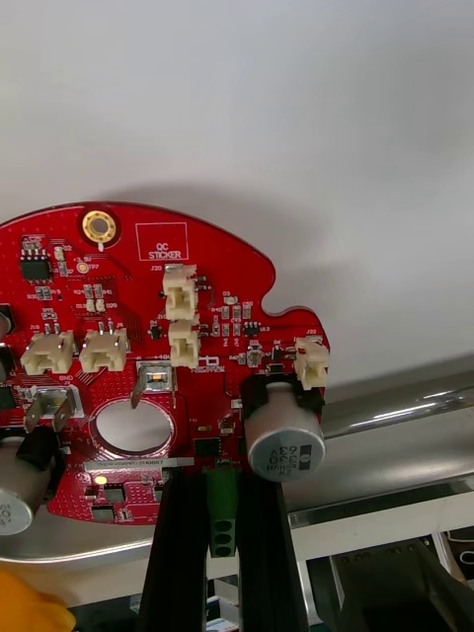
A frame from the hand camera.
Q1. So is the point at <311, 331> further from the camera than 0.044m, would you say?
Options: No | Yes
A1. Yes

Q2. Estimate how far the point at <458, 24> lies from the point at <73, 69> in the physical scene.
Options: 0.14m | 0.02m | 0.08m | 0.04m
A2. 0.08m

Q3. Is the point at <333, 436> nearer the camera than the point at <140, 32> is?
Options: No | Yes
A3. No

